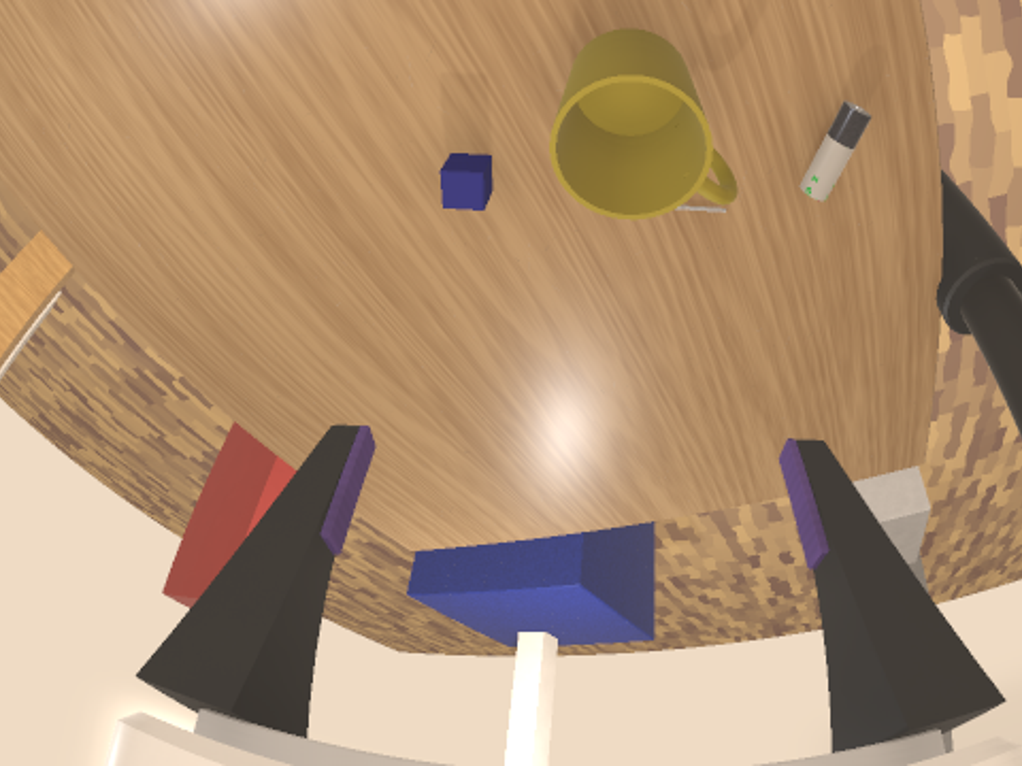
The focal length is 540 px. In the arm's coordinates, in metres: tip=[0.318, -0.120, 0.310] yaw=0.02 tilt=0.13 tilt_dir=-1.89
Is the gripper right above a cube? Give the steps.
Cube: pixel (467, 181)
Going straight down, the gripper lands at: (610, 72)
Offset right in the image ≈ -0.088 m
Offset up in the image ≈ -0.069 m
Image right, in the arm's axes = (cos(yaw), sin(yaw)) = (cos(0.02), sin(0.02)) = (1.000, 0.020)
Image up, in the arm's axes = (-sin(yaw), cos(yaw)) = (-0.020, 1.000)
Move = offset right × image right + offset up × image up = -0.088 × (1.000, 0.020) + (-0.069) × (-0.020, 1.000) = (-0.087, -0.071) m
Goal = tip + move = (0.318, -0.120) + (-0.087, -0.071) = (0.231, -0.191) m
Length of the move = √((-0.087)² + (-0.071)²) = 0.112 m
Lined up (within 0.02 m)? 0.112 ≥ 0.02, so no
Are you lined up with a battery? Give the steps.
Battery: pixel (835, 150)
Going straight down, the gripper lands at: (610, 72)
Offset right in the image ≈ 0.148 m
Offset up in the image ≈ -0.028 m
Image right, in the arm's axes = (cos(yaw), sin(yaw)) = (cos(0.02), sin(0.02)) = (1.000, 0.020)
Image up, in the arm's axes = (-sin(yaw), cos(yaw)) = (-0.020, 1.000)
Move = offset right × image right + offset up × image up = 0.148 × (1.000, 0.020) + (-0.028) × (-0.020, 1.000) = (0.149, -0.025) m
Goal = tip + move = (0.318, -0.120) + (0.149, -0.025) = (0.467, -0.145) m
Length of the move = √(0.149² + (-0.025)²) = 0.151 m
Lined up (within 0.02 m)? 0.151 ≥ 0.02, so no
